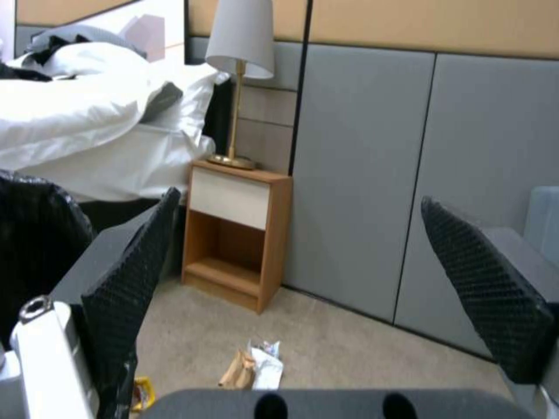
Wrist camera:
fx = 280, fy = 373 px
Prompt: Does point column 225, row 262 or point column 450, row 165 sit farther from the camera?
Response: Point column 225, row 262.

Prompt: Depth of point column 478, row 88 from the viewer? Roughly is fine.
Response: ~1072 mm.

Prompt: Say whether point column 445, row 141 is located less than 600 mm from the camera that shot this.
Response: No.

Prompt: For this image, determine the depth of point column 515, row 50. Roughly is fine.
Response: ~1035 mm.

